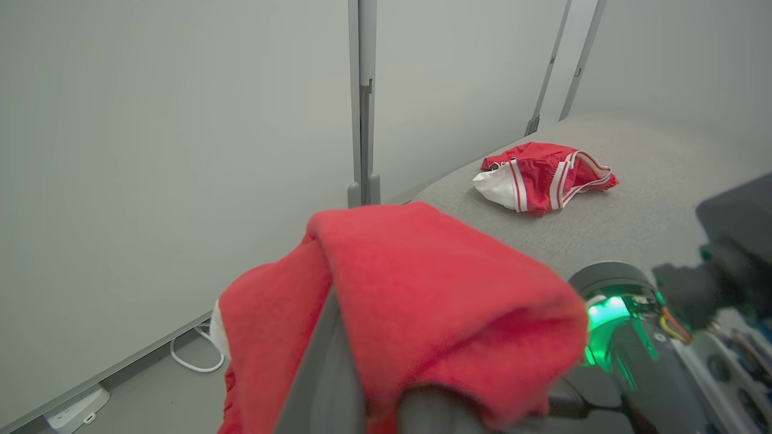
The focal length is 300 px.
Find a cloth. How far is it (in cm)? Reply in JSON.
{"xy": [537, 175], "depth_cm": 46.6}
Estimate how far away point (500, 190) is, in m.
0.491
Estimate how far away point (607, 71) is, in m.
1.205
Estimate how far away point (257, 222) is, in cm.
64.9
